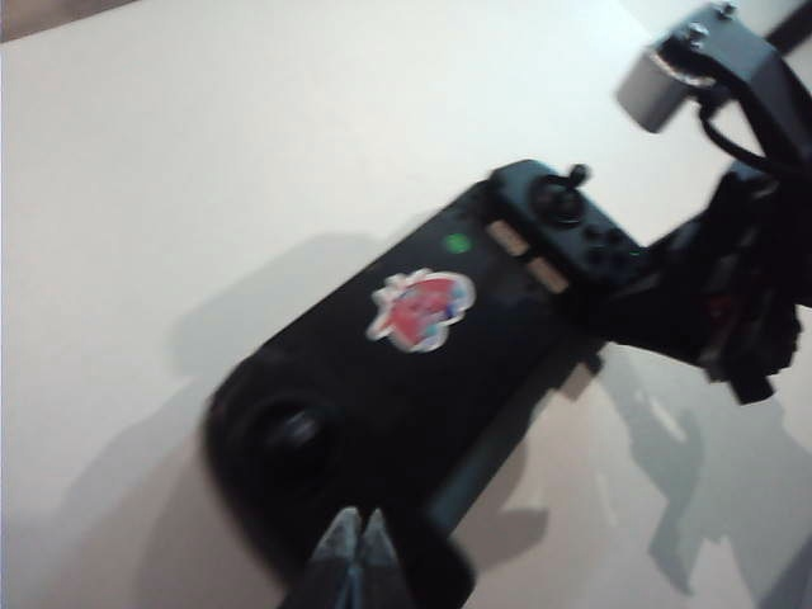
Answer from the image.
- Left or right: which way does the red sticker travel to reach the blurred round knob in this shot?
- left
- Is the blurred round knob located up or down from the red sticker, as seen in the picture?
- down
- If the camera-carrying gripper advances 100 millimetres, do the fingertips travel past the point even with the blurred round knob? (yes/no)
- yes
